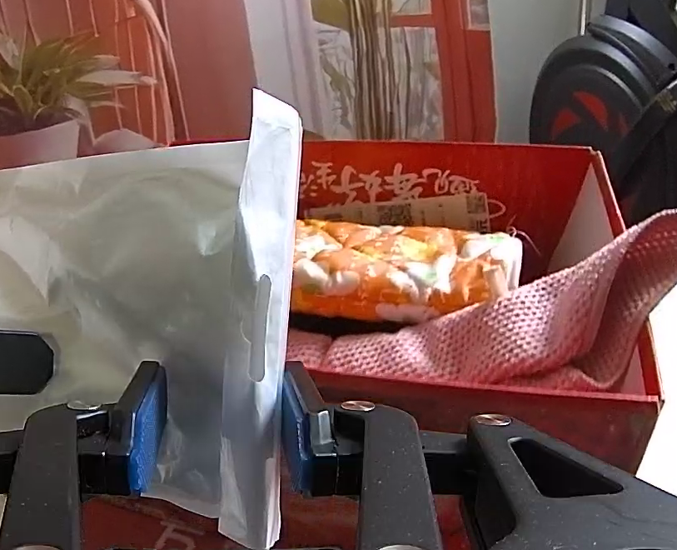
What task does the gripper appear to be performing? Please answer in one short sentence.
The gripper appears to be moving a translucent plastic bag near an open box.
Which object lies further away from the lens, the orange flowered soft roll at column 400, row 267 or the point at column 168, row 177?
orange flowered soft roll at column 400, row 267
Looking at this photo, what's the depth of the point at column 500, row 287 (cm)?
31.7
Please estimate how far the orange flowered soft roll at column 400, row 267 lies from the pink knitted cloth at column 541, row 317. (Unit: cm)
9.2
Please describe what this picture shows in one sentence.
A black gripper with blue pads is positioned around a pale plastic bag in front of an open red box containing a pink textured cloth and an orange-and-white patterned item.
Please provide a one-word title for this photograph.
Packing
